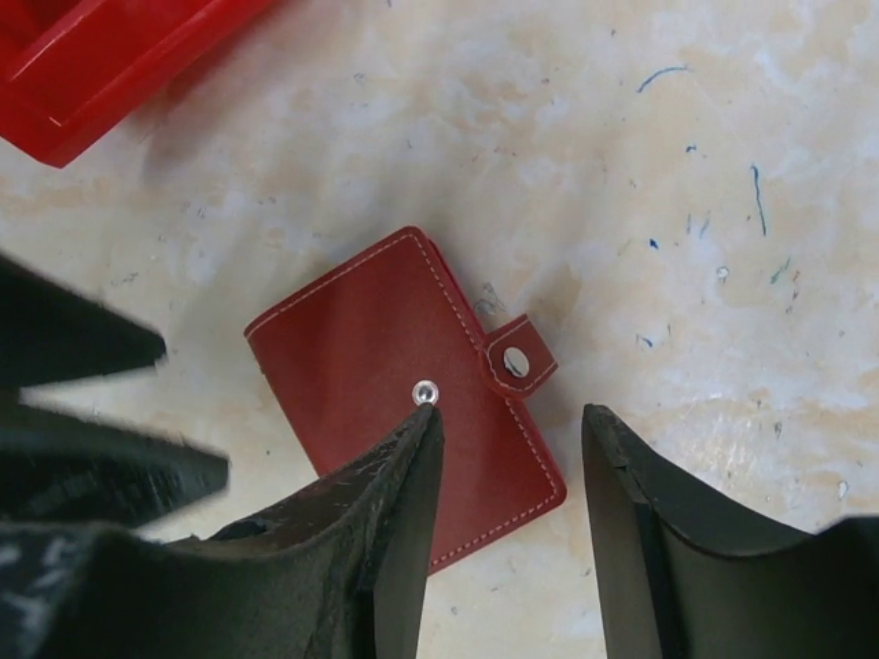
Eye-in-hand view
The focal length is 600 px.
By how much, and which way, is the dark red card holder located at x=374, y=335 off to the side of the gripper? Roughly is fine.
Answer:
The side offset from the fingertips to the dark red card holder works out to 5 cm to the left.
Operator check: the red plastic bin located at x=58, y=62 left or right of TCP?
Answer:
Relative to the end effector, the red plastic bin falls on the left.
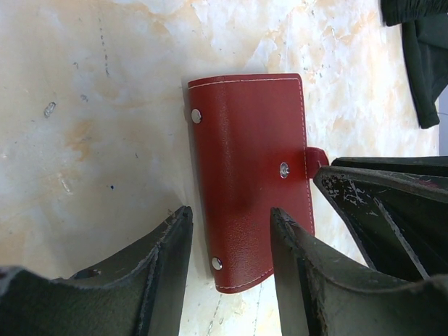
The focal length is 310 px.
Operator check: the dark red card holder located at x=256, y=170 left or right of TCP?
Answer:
Relative to the end effector, the dark red card holder falls on the right.
